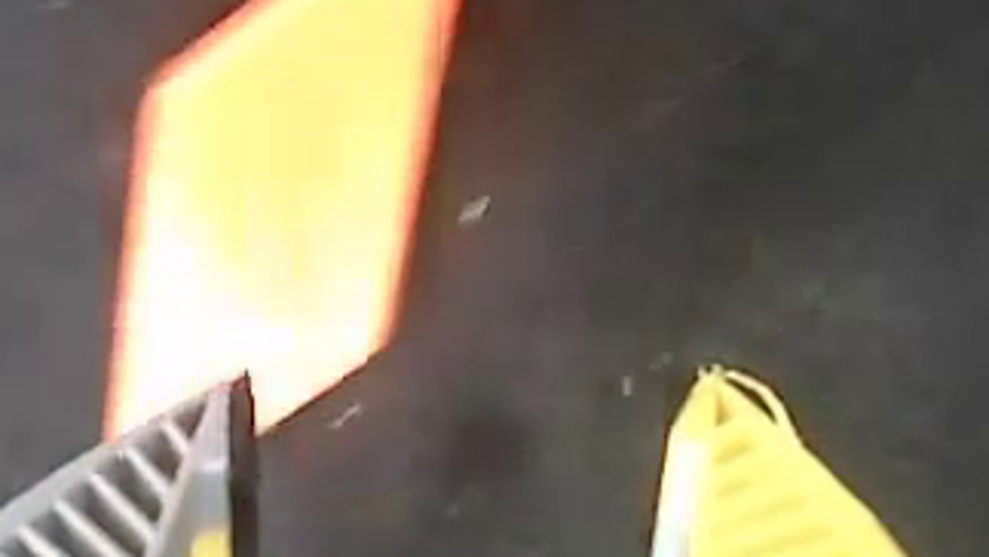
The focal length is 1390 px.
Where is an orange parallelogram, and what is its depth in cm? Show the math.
Location: (289, 151)
Edges: (138, 109), (428, 171)
Size in the image = sqrt((428 - 138)**2 + (171 - 109)**2) = 297 px
Physical size ~ 3.2 cm
Distance = focal length * physical size / size in the image = 1390 * 3.2 / 297 = 15.0 cm
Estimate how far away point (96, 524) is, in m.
0.108
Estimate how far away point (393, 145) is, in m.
0.146
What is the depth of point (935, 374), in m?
0.151
